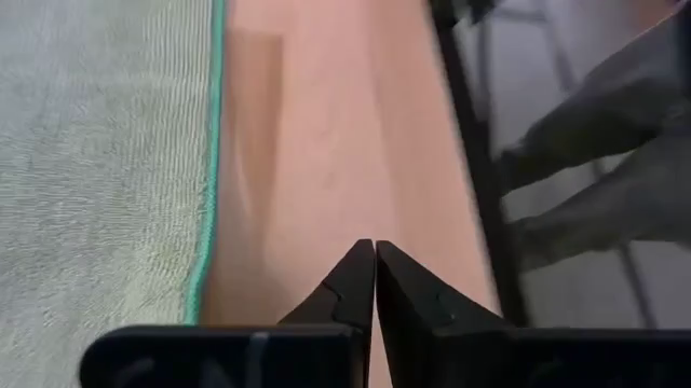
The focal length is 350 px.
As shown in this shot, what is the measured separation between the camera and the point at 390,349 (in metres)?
0.084

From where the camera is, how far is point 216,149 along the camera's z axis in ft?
0.532

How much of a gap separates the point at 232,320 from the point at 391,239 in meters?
0.085

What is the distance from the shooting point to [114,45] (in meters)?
0.159

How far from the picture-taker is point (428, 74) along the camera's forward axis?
8.80 inches

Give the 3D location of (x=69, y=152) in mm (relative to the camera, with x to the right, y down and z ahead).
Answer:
(-113, -19, 141)

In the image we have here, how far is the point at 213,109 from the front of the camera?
16.7 centimetres

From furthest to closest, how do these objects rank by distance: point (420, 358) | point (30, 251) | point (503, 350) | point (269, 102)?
point (269, 102), point (30, 251), point (420, 358), point (503, 350)

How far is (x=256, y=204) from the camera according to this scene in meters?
0.162

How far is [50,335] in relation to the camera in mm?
123

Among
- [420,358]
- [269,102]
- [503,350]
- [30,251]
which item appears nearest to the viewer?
[503,350]

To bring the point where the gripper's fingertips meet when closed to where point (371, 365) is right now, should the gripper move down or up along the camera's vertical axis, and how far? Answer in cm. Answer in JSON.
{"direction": "down", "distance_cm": 5.8}

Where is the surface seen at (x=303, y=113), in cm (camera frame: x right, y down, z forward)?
(-2.3, -4.4, 18.4)

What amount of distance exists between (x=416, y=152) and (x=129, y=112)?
145 millimetres

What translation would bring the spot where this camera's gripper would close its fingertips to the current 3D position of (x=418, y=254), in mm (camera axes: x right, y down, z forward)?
(27, 11, 75)

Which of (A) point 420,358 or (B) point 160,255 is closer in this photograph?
(A) point 420,358

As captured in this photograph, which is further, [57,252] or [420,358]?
[57,252]

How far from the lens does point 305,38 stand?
19.8 cm

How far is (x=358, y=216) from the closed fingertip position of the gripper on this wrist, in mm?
70

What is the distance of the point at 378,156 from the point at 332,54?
0.217 feet

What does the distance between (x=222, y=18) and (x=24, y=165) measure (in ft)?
0.368

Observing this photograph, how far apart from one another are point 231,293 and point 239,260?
0.047 ft

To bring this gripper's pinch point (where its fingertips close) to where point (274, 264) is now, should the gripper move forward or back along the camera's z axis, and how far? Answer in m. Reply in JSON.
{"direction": "forward", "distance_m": 0.048}

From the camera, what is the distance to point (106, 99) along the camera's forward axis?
0.151 meters

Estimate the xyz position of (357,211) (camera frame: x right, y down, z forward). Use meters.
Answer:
(0.005, 0.007, 0.179)
